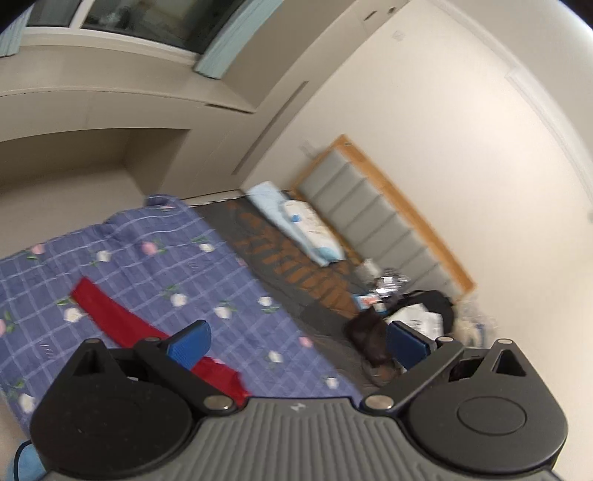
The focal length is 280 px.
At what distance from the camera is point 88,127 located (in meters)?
0.797

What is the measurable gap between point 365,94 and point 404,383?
227.3 cm

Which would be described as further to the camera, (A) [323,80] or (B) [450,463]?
(A) [323,80]

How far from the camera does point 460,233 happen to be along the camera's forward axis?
1.845 meters

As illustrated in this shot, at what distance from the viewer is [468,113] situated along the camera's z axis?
5.188 feet

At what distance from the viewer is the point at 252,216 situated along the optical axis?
1.488 m

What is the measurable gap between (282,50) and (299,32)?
0.178m

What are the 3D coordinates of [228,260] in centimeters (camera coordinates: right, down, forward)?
(-28.2, 1.1, 106.6)

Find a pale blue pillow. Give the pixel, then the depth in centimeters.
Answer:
(297, 226), 160.6 centimeters

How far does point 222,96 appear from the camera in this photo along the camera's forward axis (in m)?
1.489

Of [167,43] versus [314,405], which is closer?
[314,405]

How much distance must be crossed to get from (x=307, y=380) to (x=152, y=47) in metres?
2.046

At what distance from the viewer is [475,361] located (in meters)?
0.081

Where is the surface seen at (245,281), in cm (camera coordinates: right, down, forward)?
(-21.3, 9.4, 106.0)

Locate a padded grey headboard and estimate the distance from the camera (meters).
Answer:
[371, 218], 1.903 meters

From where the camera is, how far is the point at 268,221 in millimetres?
1557

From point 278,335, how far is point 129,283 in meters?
0.564

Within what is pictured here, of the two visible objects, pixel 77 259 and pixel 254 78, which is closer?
pixel 77 259

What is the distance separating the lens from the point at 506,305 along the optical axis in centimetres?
181.3
